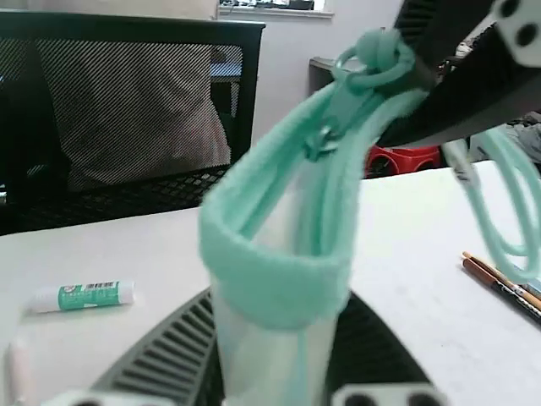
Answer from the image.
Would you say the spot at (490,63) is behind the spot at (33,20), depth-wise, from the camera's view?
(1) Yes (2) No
2
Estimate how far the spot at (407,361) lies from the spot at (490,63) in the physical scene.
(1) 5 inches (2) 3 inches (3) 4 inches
3
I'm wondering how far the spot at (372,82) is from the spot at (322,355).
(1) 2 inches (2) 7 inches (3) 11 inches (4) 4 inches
4
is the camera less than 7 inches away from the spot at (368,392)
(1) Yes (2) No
1
